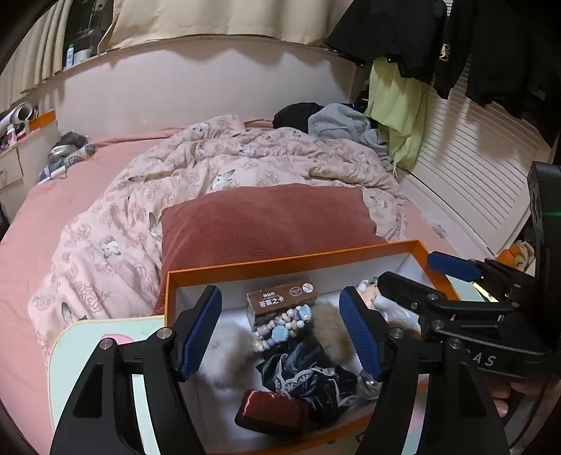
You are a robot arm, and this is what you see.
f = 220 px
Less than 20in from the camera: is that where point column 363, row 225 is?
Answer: Yes
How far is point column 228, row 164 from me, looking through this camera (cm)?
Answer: ~50.8cm
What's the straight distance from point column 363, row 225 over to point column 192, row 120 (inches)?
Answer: ~43.1in
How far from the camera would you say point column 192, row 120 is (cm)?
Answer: ~99.2cm
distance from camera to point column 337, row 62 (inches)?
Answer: ~36.9in
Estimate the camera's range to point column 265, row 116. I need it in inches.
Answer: ~43.0in
